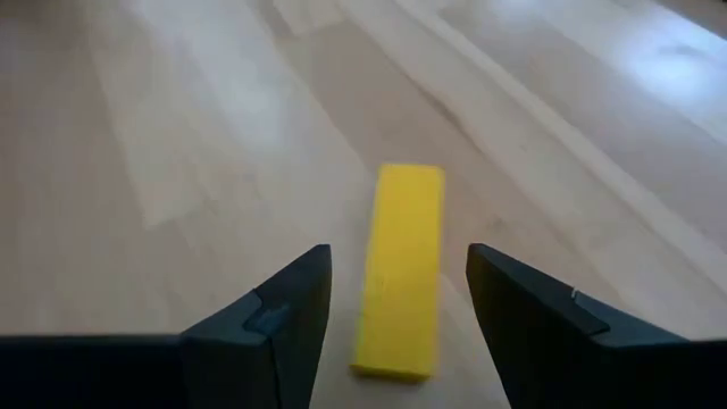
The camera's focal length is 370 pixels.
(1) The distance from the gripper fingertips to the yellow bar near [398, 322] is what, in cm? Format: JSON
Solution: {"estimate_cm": 1.9}
